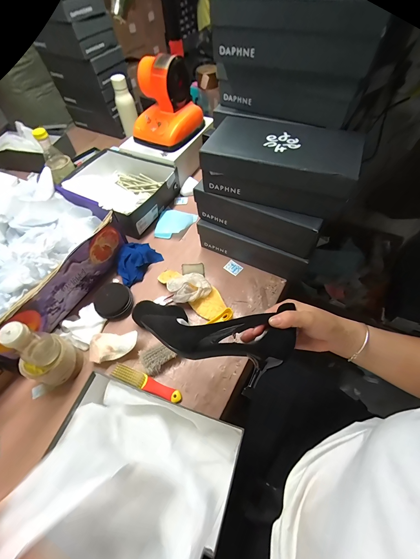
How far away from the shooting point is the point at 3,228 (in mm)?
618

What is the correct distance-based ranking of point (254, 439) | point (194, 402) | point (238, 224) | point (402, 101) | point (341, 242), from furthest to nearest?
point (341, 242), point (402, 101), point (238, 224), point (194, 402), point (254, 439)

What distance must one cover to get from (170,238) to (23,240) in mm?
358

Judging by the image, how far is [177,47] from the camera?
703 millimetres

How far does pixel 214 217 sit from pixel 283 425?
18.55 inches

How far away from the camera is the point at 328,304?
904 millimetres

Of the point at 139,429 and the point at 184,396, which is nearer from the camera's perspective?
the point at 139,429

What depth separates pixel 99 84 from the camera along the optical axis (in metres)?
0.893

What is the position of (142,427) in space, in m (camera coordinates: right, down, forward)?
(-0.109, 0.238, 0.403)

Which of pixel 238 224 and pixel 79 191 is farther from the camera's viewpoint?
pixel 79 191

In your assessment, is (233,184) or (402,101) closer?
(233,184)

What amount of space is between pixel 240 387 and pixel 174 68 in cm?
87.9

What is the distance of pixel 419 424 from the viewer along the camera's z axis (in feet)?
0.760

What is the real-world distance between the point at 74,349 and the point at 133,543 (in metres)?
0.406

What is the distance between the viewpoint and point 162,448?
0.363 metres

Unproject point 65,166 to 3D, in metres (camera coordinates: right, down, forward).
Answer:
(-0.502, -0.393, 0.866)

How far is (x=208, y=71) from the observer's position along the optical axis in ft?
2.644

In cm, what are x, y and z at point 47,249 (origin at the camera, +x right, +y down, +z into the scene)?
(-35.5, -6.6, 54.5)

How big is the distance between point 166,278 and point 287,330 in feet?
1.297

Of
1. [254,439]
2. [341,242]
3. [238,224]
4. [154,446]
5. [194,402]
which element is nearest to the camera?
[154,446]

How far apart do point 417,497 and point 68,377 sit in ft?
1.866

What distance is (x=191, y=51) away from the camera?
99.7cm

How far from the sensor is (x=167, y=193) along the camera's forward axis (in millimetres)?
802
